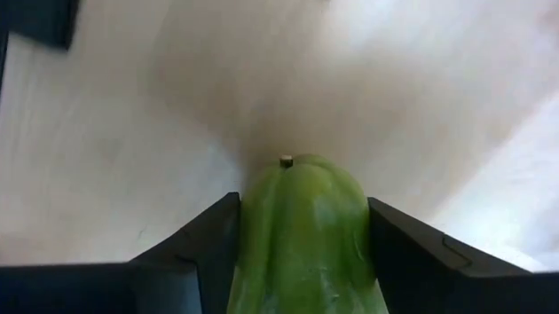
quick q: the spot at (x=531, y=23) under 50 millimetres from the cam?
Answer: No
Quick check: how far is the green pepper @ (x=304, y=228) from the spot at (x=192, y=57)?
Answer: Approx. 80 millimetres
Which is nearer to the camera, would you say: the spot at (x=336, y=268) or the spot at (x=192, y=57)?
Answer: The spot at (x=336, y=268)
The spot at (x=18, y=224) or the green pepper @ (x=304, y=228), farther from camera?
Answer: The spot at (x=18, y=224)
Relative to the spot at (x=442, y=236), how far back does the spot at (x=144, y=190) sit?
Answer: Approx. 72 millimetres
